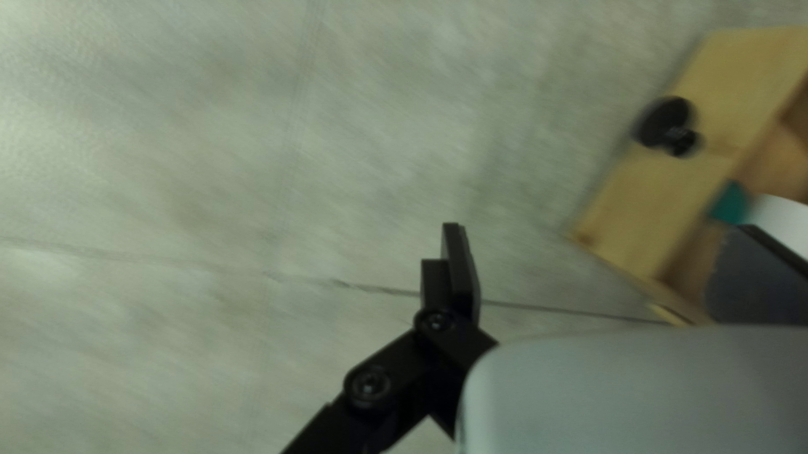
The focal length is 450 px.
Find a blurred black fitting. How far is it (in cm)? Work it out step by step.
Pixel: (667, 125)
Endpoints: (644, 115), (698, 134)
Size in the image = sqrt((698 - 644)^2 + (134 - 115)^2) = 57 px
True size: about 3.1 cm
Distance from the camera = focal length * true size / size in the image = 450 * 3.1 / 57 = 24.5 cm
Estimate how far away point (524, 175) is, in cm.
28.1
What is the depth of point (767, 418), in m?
0.065
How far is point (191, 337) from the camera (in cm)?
25.4
